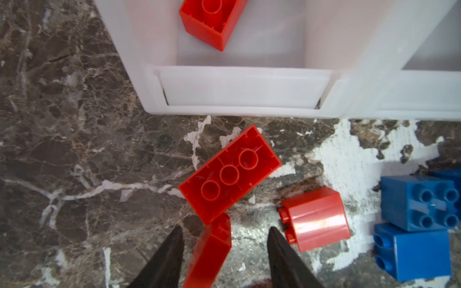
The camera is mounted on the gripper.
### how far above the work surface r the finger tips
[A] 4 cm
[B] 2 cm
A

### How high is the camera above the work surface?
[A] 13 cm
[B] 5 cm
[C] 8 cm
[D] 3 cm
A

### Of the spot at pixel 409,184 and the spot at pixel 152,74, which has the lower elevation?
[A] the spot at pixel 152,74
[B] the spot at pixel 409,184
B

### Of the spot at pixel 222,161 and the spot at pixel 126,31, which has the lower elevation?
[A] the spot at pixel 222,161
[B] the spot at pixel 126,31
A

